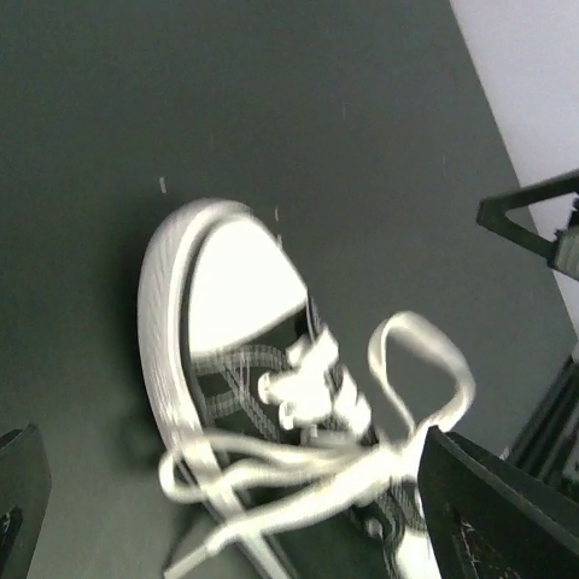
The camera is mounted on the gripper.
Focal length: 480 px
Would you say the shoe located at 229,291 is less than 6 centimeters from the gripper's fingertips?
No.
